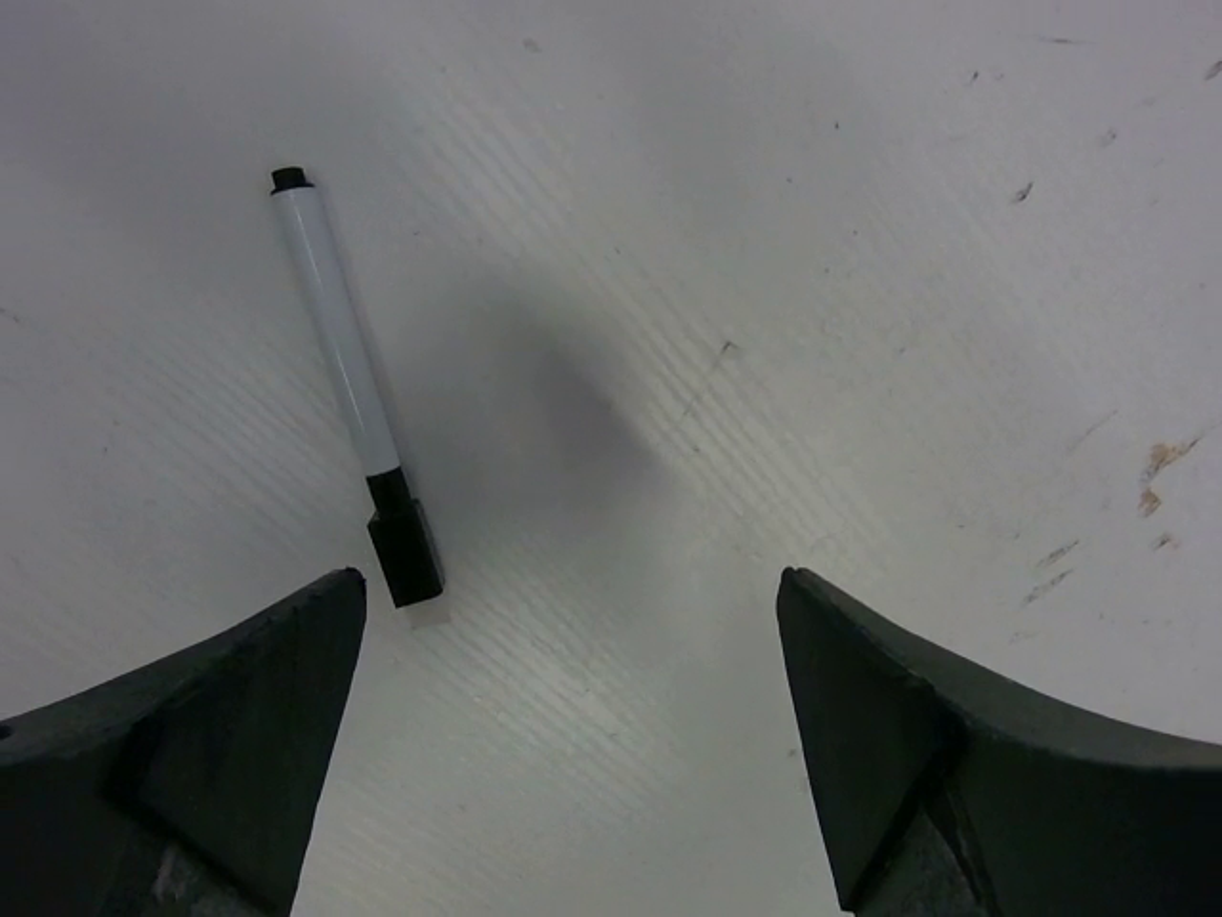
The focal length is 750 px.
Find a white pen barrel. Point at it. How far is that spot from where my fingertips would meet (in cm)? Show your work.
Where the fingertips would meet: pixel (581, 587), depth ≈ 14.8 cm
White pen barrel: pixel (298, 201), depth ≈ 16.8 cm
Ahead = object depth - fingertip depth = 16.8 - 14.8 = 2.0 cm
Right of the fingertips ≈ -6.6 cm
Down from the fingertips ≈ -8.4 cm
Total distance = √(ahead² + right² + down²) = √(2.0² + (-6.6)² + (-8.4)²) = 10.9 cm
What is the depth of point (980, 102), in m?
0.191
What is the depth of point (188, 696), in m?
0.087
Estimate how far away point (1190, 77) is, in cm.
19.8
